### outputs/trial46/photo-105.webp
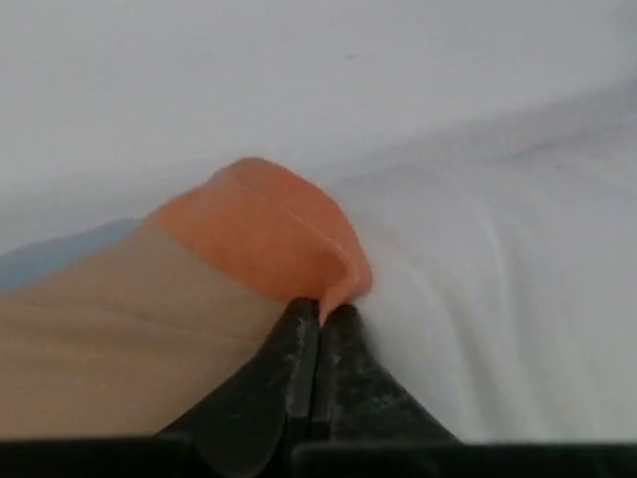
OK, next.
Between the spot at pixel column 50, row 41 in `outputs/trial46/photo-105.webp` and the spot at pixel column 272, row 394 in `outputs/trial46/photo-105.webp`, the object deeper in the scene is the spot at pixel column 50, row 41 in `outputs/trial46/photo-105.webp`.
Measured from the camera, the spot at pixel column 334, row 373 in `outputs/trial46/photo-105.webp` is 10.3 cm away.
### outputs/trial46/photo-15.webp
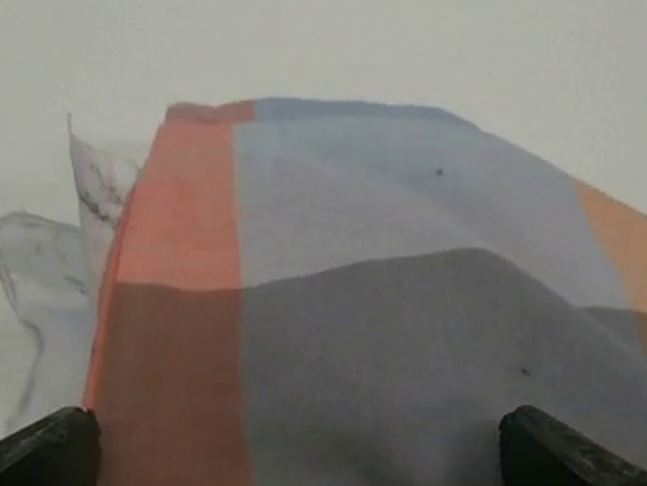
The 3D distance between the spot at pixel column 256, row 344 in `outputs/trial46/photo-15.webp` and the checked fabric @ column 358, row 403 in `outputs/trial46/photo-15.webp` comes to 2.6 cm.
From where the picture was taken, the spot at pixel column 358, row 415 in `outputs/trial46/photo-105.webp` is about 8.7 cm away.
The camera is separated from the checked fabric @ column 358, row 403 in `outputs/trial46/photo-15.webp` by 15.4 cm.
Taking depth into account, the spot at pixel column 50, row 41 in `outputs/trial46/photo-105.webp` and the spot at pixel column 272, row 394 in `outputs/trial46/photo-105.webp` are 28.0 cm apart.
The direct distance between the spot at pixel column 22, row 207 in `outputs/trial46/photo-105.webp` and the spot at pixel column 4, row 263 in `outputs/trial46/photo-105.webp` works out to 2.5 cm.
